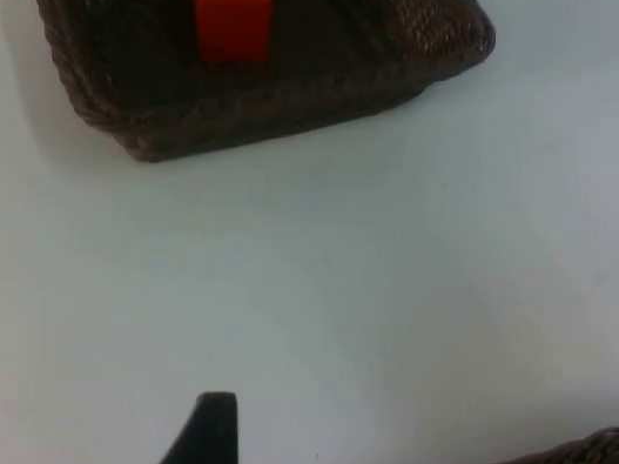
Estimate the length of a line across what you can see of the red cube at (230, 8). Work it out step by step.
Actual size ≈ 5.2 cm
Opposite edges: (194, 8), (270, 8)
Apparent size = 270 - 194 = 76 px
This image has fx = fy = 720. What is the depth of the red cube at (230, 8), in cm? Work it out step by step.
Distance = focal length * actual size / apparent size = 720 * 5.2 / 76 = 49.3 cm
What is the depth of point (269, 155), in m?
0.51
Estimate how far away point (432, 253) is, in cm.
48.6
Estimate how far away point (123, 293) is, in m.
0.45
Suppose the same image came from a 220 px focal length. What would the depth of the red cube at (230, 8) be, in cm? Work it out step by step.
Distance = focal length * actual size / apparent size = 220 * 5.2 / 76 = 15.1 cm
